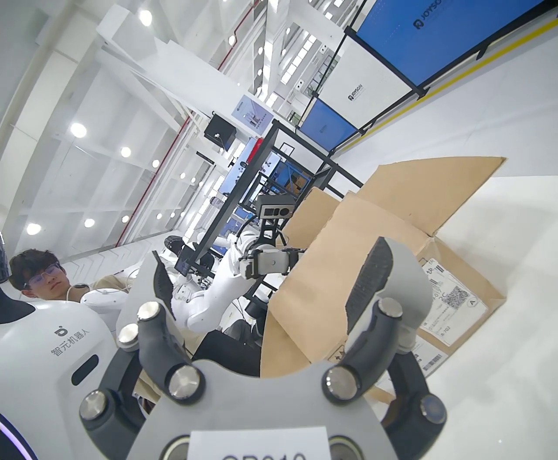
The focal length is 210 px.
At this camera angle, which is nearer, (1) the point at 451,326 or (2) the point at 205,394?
(2) the point at 205,394

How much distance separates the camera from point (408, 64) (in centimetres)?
208.7

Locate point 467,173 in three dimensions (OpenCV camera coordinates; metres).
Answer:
(0.243, -0.066, 0.245)

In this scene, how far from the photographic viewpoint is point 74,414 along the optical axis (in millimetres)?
293

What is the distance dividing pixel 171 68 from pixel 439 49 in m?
3.39

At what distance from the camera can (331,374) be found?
0.06 m

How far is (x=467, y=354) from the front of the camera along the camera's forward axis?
269 millimetres

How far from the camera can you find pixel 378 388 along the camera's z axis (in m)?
0.30

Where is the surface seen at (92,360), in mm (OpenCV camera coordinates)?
(-333, 247, 369)

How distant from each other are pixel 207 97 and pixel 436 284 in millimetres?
3695

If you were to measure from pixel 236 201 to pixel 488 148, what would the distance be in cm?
150.9

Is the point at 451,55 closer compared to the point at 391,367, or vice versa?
the point at 391,367

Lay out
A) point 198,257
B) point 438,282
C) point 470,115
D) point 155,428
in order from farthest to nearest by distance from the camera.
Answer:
point 470,115, point 198,257, point 438,282, point 155,428

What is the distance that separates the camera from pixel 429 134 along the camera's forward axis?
1778mm

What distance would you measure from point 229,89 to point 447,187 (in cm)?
355.7

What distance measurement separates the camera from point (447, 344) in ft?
0.93

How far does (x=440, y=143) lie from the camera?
1.57 m

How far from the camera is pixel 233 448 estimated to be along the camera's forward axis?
0.05m

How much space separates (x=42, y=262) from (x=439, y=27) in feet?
10.83

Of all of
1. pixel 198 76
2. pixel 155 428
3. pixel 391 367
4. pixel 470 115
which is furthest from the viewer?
pixel 198 76

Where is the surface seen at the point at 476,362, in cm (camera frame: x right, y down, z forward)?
(27.1, 17.9, 25.2)

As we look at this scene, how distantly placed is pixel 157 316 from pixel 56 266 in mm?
1448

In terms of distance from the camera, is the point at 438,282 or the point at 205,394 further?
the point at 438,282
